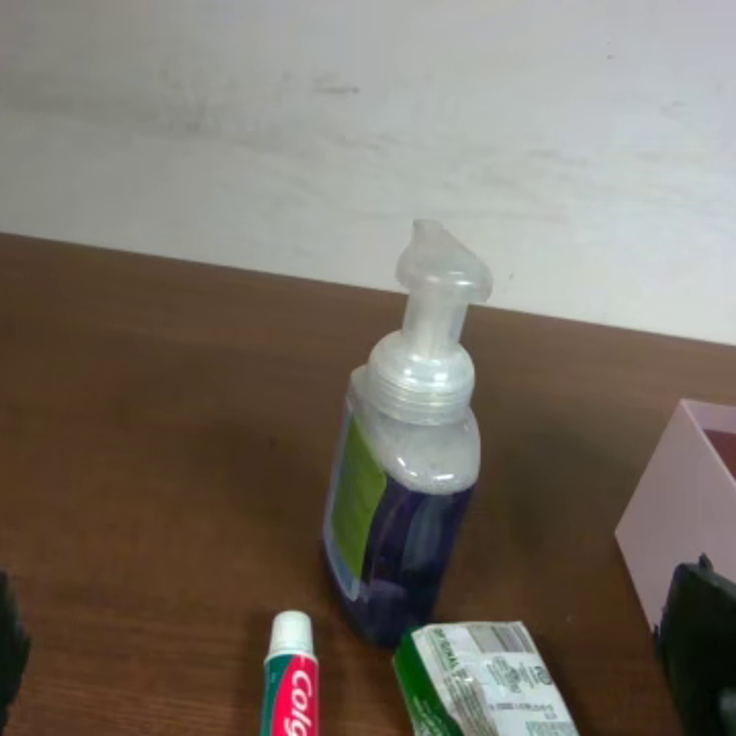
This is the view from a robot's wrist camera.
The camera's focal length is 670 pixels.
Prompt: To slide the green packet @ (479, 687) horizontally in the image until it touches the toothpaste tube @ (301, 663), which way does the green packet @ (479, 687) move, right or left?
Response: Left.

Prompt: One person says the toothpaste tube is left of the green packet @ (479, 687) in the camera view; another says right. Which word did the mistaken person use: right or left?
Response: Right.

